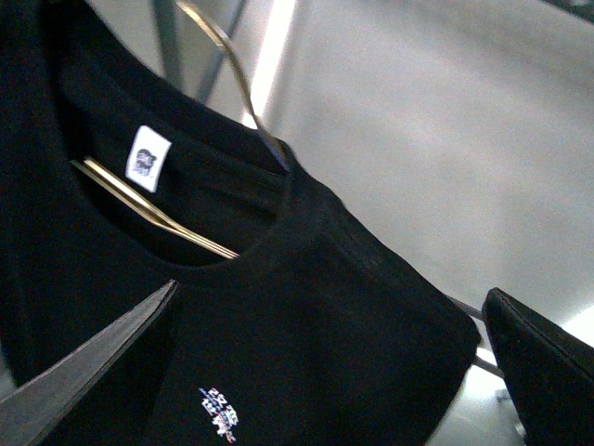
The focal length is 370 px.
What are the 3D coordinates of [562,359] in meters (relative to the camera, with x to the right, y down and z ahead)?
(0.054, 0.026, 0.074)

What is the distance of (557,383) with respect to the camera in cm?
7.6

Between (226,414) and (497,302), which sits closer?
(497,302)

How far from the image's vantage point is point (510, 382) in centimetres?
8.9

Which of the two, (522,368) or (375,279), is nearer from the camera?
(522,368)

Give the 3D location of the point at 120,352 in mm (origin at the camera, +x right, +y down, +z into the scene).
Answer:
(-34, 24, 71)

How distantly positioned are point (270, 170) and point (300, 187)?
0.068ft

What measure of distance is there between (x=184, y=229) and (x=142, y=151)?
1.71 inches

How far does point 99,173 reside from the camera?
193 mm

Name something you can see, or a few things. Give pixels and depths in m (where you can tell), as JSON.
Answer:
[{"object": "white label", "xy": [148, 159], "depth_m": 0.184}, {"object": "black T-shirt", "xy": [306, 307]}]

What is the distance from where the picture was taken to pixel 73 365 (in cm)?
6.8

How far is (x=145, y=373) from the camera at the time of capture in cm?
8.1

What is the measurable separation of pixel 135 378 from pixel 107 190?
14.6 cm

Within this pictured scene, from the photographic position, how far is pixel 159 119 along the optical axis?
0.178m

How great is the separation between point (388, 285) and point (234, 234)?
79mm

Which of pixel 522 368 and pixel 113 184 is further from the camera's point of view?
pixel 113 184

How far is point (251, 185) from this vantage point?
0.573ft

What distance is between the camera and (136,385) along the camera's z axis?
3.06 inches
